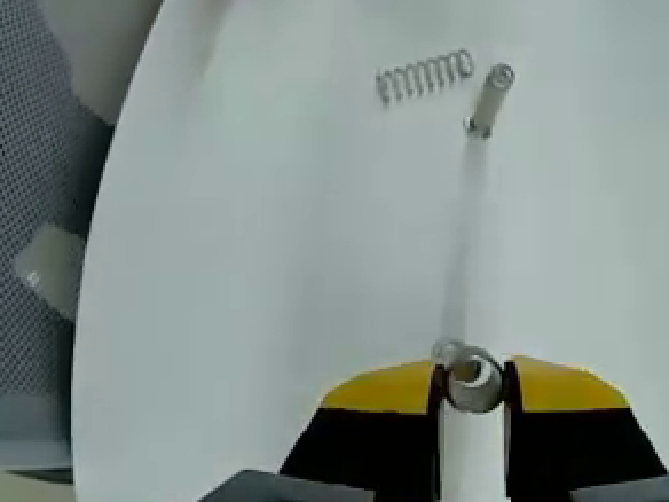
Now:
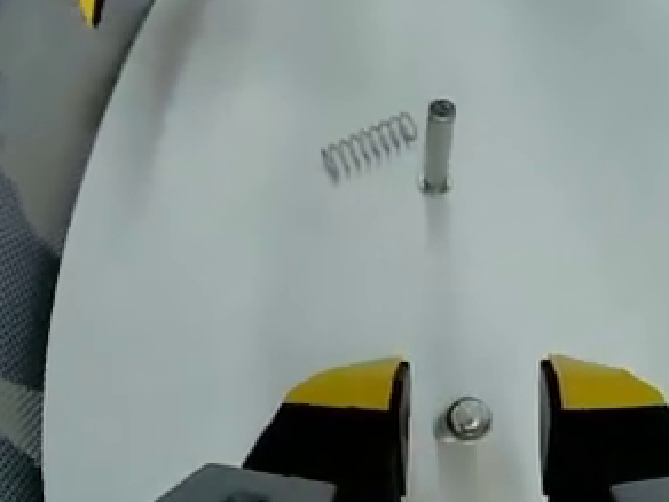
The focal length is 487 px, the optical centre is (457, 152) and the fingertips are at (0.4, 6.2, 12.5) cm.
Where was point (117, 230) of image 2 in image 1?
[167, 128]
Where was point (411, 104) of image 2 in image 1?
[471, 44]
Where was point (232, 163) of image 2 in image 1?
[286, 74]
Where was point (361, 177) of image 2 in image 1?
[411, 106]
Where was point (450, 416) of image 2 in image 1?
[452, 360]
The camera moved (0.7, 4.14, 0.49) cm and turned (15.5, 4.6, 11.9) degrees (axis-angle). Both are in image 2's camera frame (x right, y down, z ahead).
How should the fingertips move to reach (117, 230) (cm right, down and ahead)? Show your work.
Match in image 1: (167, 128)
Lens distortion: too large to triangulate
Depth by eye ≈ 20.9 cm
Right of the camera ≈ -17.9 cm
Down from the camera ≈ 4.1 cm
From the fingertips = (right, down, depth) − fingertips = (-17.9, 4.1, 20.9) − (0.4, 6.2, 12.5) = (-18.3, -2.1, 8.4) cm
Would the fingertips close on that exact spot? no
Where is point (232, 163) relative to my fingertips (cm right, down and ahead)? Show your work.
Match in image 1: (286, 74)
Lens distortion: large, but it mostly cancels out here
With the camera's turn undone = (286, 74) rotated by (-15.5, -4.6, -11.9) degrees = (241, 248)
Disparity in y = 248 − 163 = 85 px
Pixels from centre = 248 − 152 = 96 px
Depth = (focal length × move down − pixels from centre × move ahead) ÷ disparity = (487 × 4.14 − 96 × 0.49) ÷ 85 = (2016.18 − 47.04) ÷ 85 = 1969.14 ÷ 85 = 23.2 cm
Right of the camera ≈ -11.6 cm
Down from the camera ≈ 0.6 cm
From the fingertips = (right, down, depth) − fingertips = (-11.6, 0.6, 23.2) − (0.4, 6.2, 12.5) = (-12.0, -5.6, 10.7) cm
Would the fingertips close on that exact spot? no
